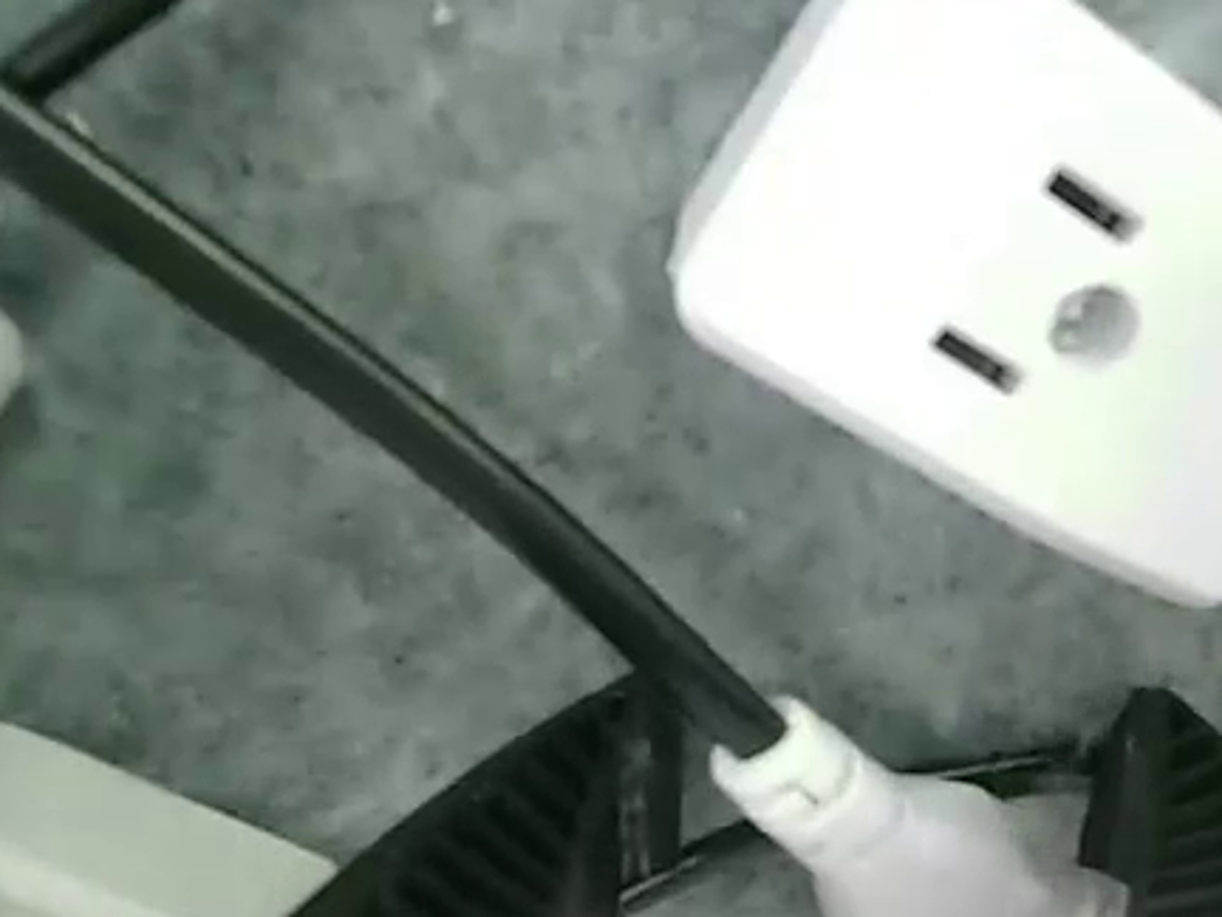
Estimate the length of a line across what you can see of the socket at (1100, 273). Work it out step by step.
Real size ≈ 2.8 cm
Opposite edges: (964, 496), (1206, 103)
Apparent size = √((1206 − 964)² + (496 − 103)²) = 462 px
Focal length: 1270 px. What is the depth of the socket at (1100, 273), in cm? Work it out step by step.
Depth = focal length × real size ÷ apparent size = 1270 × 2.8 ÷ 462 = 7.7 cm
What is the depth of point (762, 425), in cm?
10.3
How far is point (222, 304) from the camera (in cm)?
8.1
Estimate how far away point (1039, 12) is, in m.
0.072
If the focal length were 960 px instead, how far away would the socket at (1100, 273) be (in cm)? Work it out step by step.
Depth = focal length × real size ÷ apparent size = 960 × 2.8 ÷ 462 = 5.8 cm
